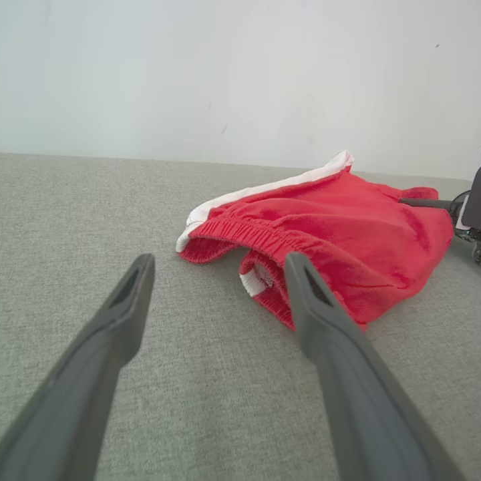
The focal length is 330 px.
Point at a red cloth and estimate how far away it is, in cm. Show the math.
Position in the image: (374, 241)
Edge pixels: (254, 187), (414, 293)
Size in the image = sqrt((414 - 254)**2 + (293 - 187)**2) = 192 px
True size ~ 13.1 cm
Distance from the camera = focal length * true size / size in the image = 330 * 13.1 / 192 = 22.5 cm
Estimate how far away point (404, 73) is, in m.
0.557
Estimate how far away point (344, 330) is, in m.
0.075
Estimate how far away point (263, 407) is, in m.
0.155
